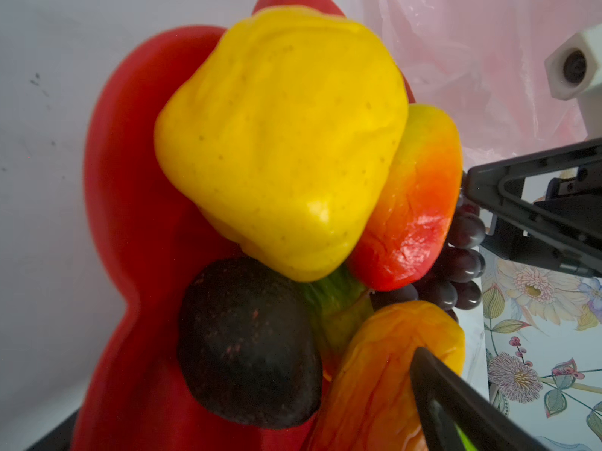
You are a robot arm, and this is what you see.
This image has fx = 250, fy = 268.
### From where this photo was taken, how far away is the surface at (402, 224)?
4.0 in

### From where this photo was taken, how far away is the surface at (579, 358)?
19.0 in

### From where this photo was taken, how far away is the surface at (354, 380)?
4.0 in

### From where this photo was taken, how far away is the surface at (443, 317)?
4.5 in

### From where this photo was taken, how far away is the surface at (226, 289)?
3.6 in

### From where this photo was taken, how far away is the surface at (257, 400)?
3.3 in

